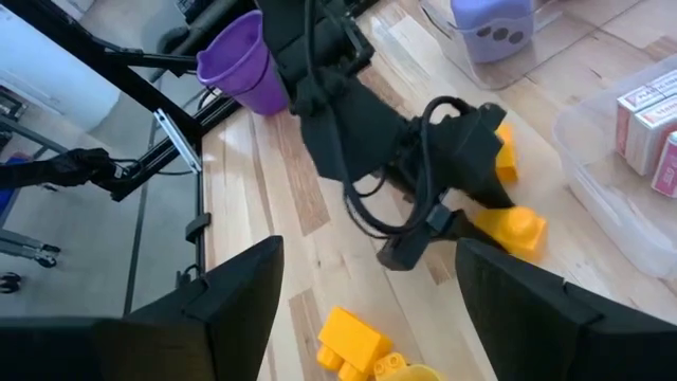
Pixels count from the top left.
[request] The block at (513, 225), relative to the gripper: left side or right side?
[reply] right
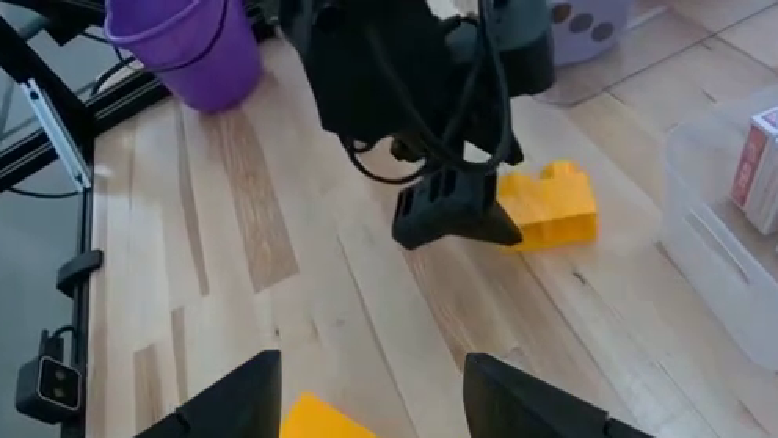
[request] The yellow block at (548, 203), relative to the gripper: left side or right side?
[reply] right
